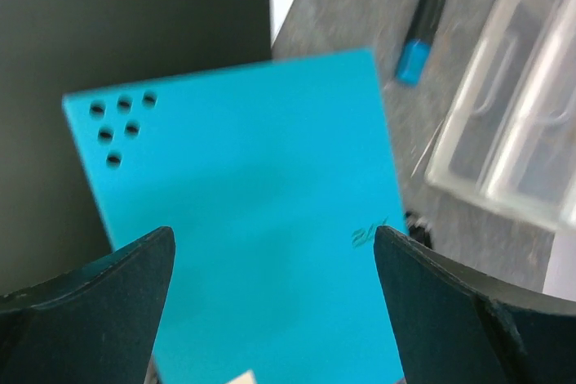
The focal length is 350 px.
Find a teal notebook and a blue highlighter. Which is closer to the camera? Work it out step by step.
Teal notebook: at (237, 155), depth ~ 24.7 cm
Blue highlighter: at (419, 39), depth ~ 31.0 cm
Depths: 24.7 < 31.0
Closer to the camera: teal notebook
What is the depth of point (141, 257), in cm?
11.1
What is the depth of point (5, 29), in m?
0.19
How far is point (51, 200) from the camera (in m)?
0.22
